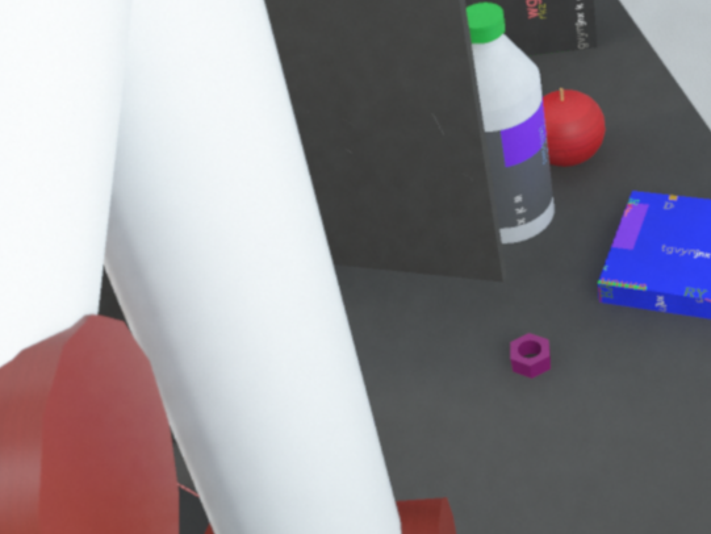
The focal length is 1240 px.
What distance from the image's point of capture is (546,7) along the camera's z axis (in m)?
1.069

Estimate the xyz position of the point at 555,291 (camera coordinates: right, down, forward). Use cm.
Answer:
(14.3, 1.7, 89.3)

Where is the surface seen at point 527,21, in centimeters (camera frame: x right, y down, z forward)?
(14.9, -21.2, 108.0)

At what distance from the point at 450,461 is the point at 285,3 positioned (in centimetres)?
31.9

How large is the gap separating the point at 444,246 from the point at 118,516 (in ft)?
1.454

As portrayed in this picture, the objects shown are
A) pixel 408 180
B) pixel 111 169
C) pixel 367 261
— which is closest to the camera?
pixel 111 169

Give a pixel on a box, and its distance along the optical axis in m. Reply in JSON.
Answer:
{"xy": [690, 257], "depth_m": 0.864}

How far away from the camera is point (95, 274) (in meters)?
0.326

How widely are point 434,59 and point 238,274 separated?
0.922 ft

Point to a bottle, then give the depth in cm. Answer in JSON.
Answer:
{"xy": [511, 126], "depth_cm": 86.5}

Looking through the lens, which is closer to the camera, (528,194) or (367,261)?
(367,261)

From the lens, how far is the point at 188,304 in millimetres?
407

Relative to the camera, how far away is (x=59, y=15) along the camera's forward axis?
297mm

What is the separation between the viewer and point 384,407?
2.774 feet

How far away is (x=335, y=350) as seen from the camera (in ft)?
1.484

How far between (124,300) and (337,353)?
0.081m

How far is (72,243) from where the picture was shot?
0.311 meters

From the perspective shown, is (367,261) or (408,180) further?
(367,261)

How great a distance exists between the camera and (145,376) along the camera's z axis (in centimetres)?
35.8

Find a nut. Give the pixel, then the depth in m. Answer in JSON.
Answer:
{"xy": [530, 363], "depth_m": 0.831}
